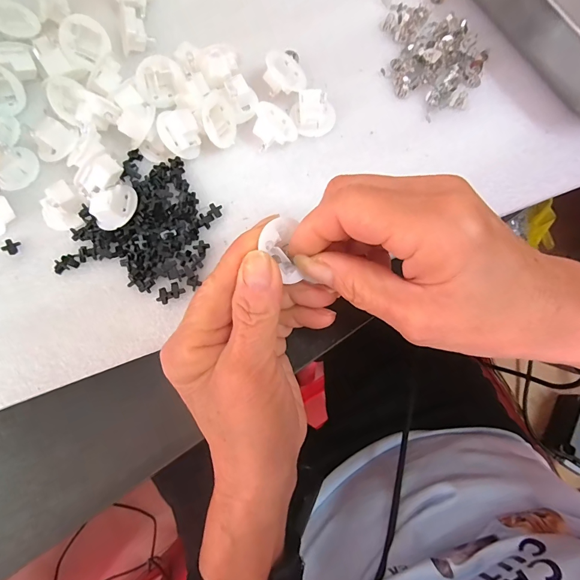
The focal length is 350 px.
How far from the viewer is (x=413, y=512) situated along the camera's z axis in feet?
0.865

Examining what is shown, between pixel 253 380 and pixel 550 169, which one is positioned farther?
pixel 550 169

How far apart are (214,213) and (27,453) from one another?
190 mm

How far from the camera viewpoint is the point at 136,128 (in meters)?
0.228

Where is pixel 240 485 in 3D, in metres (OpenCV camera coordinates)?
(-0.023, 0.092, 0.165)

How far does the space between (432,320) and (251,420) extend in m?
0.089

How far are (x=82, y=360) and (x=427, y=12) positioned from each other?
0.354 m

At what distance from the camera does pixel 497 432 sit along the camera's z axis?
0.352 m

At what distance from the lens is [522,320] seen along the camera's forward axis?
13.6cm

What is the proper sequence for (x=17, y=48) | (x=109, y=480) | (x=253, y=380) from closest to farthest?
1. (x=253, y=380)
2. (x=109, y=480)
3. (x=17, y=48)

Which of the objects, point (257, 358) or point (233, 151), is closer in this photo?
point (257, 358)

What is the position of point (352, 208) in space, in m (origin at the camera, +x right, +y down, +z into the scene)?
(0.025, -0.032, 0.138)

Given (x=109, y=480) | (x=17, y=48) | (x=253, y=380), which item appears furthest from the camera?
(x=17, y=48)

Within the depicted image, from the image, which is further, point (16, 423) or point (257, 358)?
point (16, 423)

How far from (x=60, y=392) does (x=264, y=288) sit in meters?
0.160

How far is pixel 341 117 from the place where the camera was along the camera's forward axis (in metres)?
0.252

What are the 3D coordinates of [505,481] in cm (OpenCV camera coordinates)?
(16.9, 15.0, 27.3)

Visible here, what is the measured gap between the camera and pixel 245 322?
0.522 ft

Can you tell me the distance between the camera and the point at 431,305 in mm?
140

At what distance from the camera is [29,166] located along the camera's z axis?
9.59 inches

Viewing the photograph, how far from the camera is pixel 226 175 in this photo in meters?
0.244

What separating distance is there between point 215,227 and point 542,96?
0.850 ft

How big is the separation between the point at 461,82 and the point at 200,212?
8.32 inches
